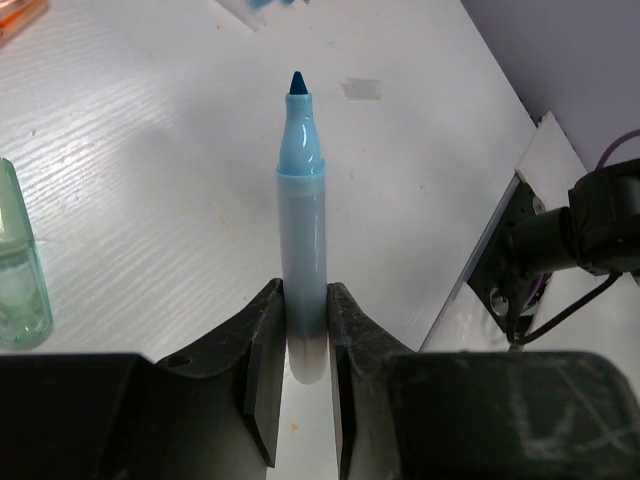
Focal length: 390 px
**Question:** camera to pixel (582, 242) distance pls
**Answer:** 34.0 cm

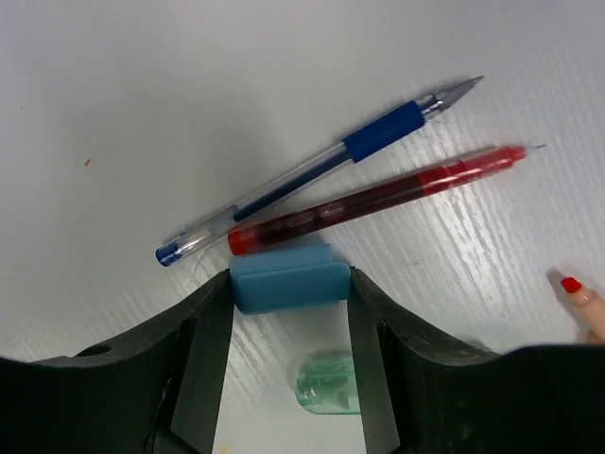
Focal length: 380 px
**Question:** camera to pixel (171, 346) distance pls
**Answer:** 7.9 cm

